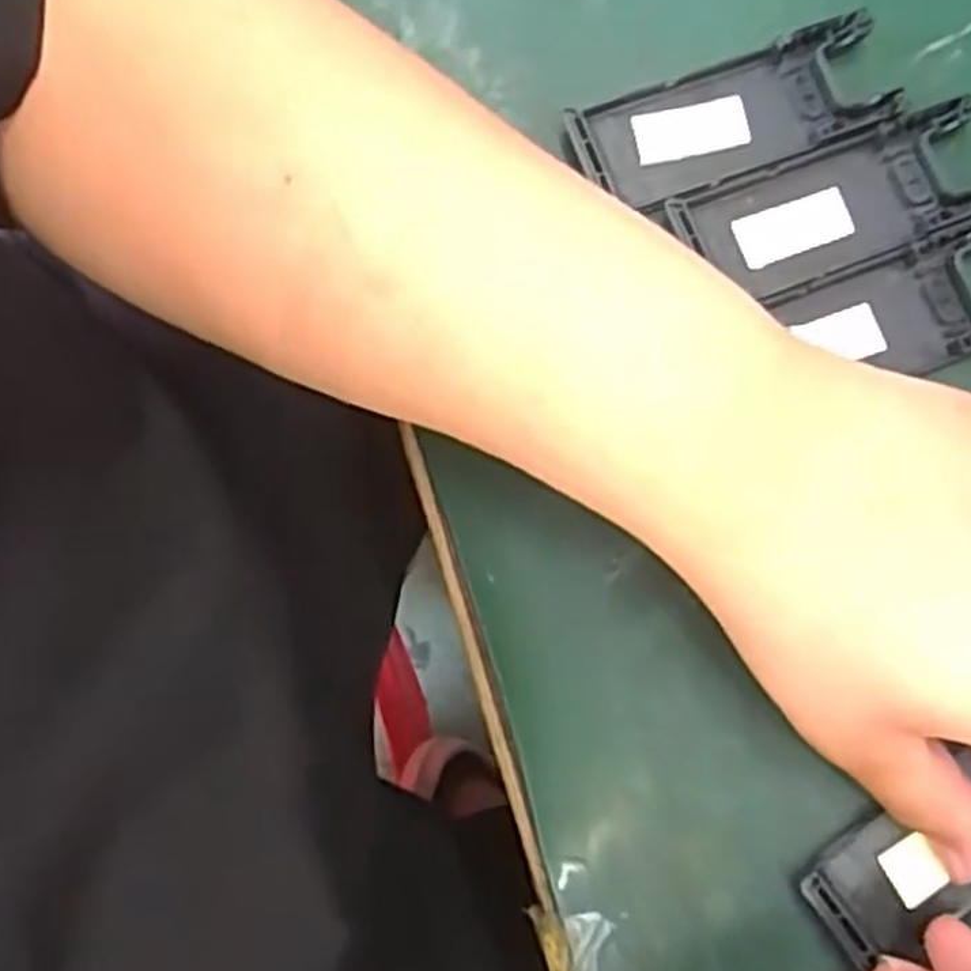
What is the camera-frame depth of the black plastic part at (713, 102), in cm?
32.1
